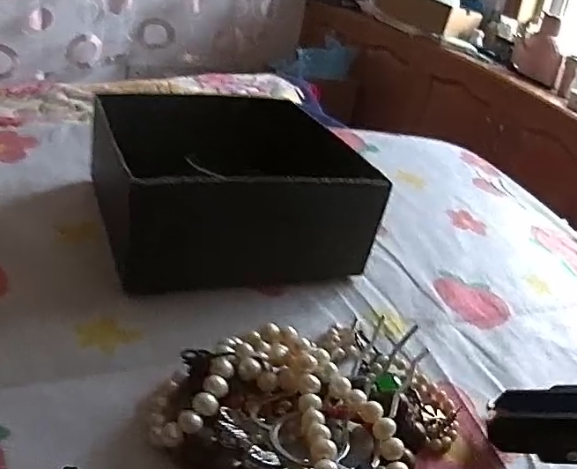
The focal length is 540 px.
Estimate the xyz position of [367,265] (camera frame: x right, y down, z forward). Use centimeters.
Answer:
(4.5, 1.7, 30.5)

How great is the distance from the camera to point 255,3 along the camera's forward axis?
2128mm

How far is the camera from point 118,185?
9.04 inches

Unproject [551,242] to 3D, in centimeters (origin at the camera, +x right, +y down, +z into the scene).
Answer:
(21.9, -0.2, 41.5)

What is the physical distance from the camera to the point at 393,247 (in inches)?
13.07

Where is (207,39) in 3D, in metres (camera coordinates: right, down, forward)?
(-0.308, -0.813, 2.119)

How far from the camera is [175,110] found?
0.318 metres

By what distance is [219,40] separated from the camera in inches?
84.48

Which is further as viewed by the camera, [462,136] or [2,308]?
[462,136]

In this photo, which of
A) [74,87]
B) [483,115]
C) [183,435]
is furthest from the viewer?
[483,115]

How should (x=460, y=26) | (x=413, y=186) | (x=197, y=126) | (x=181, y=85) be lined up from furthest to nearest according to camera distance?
(x=460, y=26)
(x=181, y=85)
(x=413, y=186)
(x=197, y=126)

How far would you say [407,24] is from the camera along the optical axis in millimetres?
1840

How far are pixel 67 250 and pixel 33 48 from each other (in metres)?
1.916

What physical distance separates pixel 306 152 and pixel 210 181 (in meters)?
0.122

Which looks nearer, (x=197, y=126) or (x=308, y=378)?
(x=308, y=378)

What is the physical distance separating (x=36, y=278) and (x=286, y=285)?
0.122 m

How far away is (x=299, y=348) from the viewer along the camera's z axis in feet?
0.631

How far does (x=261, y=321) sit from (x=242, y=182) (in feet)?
0.208

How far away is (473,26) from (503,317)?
70.67 inches

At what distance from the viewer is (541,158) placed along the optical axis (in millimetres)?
1409

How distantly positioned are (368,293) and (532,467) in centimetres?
12.2

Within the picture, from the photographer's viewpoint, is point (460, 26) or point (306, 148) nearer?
point (306, 148)

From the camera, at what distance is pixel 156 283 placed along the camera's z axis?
0.235 metres
